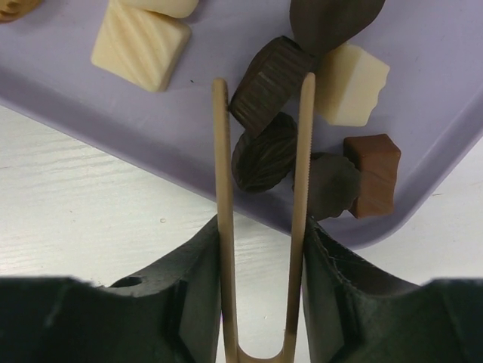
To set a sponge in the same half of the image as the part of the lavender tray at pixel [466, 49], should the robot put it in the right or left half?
right
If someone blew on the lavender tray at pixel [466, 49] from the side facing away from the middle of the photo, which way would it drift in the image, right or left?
left
